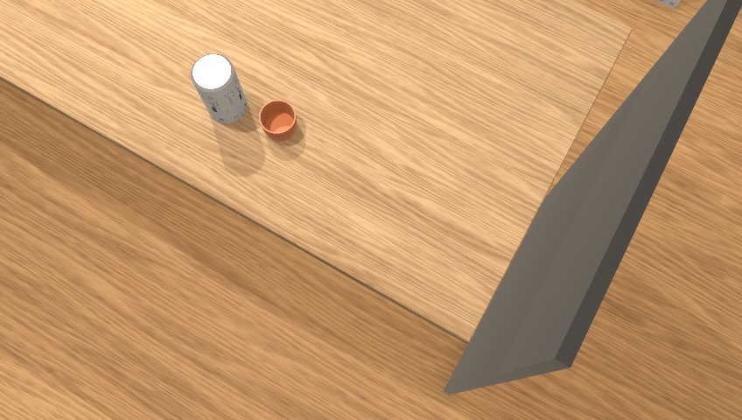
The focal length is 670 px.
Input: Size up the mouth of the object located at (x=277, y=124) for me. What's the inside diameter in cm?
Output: 5.5
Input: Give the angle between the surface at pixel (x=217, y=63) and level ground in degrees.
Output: 0
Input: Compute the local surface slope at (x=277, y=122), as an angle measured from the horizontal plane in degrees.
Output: 0
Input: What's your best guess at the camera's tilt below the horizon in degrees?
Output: 73
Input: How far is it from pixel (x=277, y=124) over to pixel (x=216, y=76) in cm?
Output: 14.5
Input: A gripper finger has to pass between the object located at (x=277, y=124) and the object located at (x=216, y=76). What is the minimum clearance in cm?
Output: 3.4
